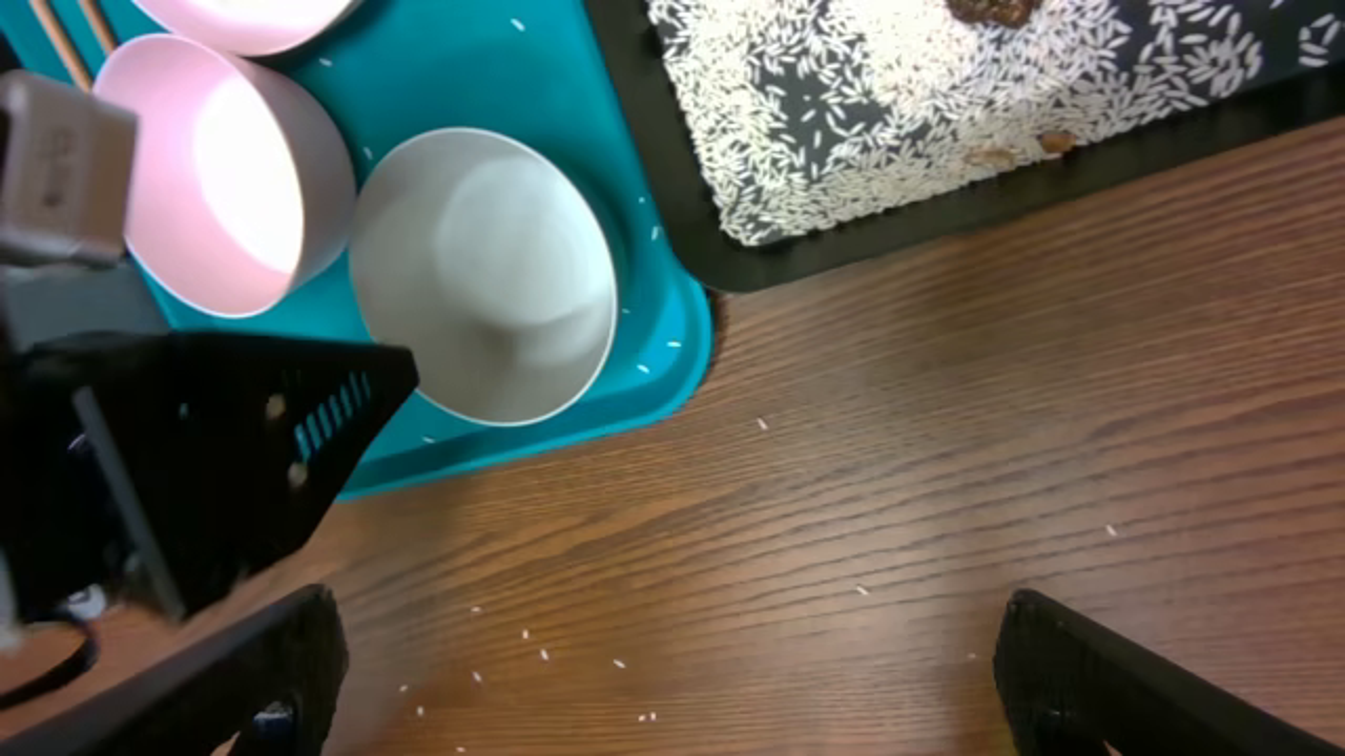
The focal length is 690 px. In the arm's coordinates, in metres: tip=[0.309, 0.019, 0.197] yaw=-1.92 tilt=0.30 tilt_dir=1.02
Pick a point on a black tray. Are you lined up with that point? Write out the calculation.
Black tray: pixel (1287, 106)
Going straight down, the gripper lands at: (814, 288)
Offset right in the image ≈ 0.136 m
Offset up in the image ≈ 0.070 m
Image right, in the arm's axes = (cos(yaw), sin(yaw)) = (cos(-1.92), sin(-1.92)) = (-0.342, -0.940)
Image up, in the arm's axes = (-sin(yaw), cos(yaw)) = (0.940, -0.342)
Move = offset right · image right + offset up · image up = 0.136 · (-0.342, -0.940) + 0.070 · (0.940, -0.342) = (0.019, -0.152) m
New position = tip + move = (0.309, 0.019) + (0.019, -0.152) = (0.328, -0.133) m
Distance to move = √(0.019² + (-0.152)²) = 0.153 m
Lined up (within 0.02 m)? 0.153 ≥ 0.02, so no
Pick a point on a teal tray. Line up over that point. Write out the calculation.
Teal tray: pixel (427, 64)
Going straight down, the gripper lands at: (814, 288)
Offset right in the image ≈ -0.169 m
Offset up in the image ≈ 0.085 m
Image right, in the arm's axes = (cos(yaw), sin(yaw)) = (cos(-1.92), sin(-1.92)) = (-0.342, -0.940)
Image up, in the arm's axes = (-sin(yaw), cos(yaw)) = (0.940, -0.342)
Move = offset right · image right + offset up · image up = -0.169 · (-0.342, -0.940) + 0.085 · (0.940, -0.342) = (0.138, 0.130) m
New position = tip + move = (0.309, 0.019) + (0.138, 0.130) = (0.447, 0.149) m
Distance to move = √(0.138² + 0.130²) = 0.190 m
Lined up already (within 0.02 m)? 0.190 ≥ 0.02, so no
